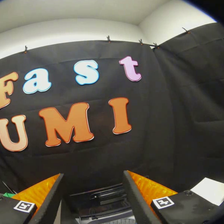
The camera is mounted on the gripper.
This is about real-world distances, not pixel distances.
Q1. What's the as-the-crow-flies distance from the spot at pixel (165, 134) to the spot at pixel (152, 151)? Reply in plain English.
A1. The straight-line distance between the spot at pixel (165, 134) and the spot at pixel (152, 151) is 0.220 m.

Q2. The spot at pixel (160, 78) farther than the spot at pixel (50, 119) by? Reply in plain English.
A2. From the camera, the spot at pixel (160, 78) is more distant than the spot at pixel (50, 119) by 0.343 m.

Q3. How far off is the spot at pixel (160, 78) from the spot at pixel (50, 119)? Reply in plain English.
A3. Straight-line distance, the spot at pixel (50, 119) to the spot at pixel (160, 78): 1.109 m.

Q4. Does the gap between the lens and the spot at pixel (152, 151) exceed 0.6 m?
A4. Yes

Q5. Estimate depth: the spot at pixel (165, 134). Reply in plain English.
A5. The camera is separated from the spot at pixel (165, 134) by 1.091 m.

Q6. What's the distance to the spot at pixel (124, 52) from the camera position? Reply in plain English.
A6. The range from the camera to the spot at pixel (124, 52) is 1.095 m.

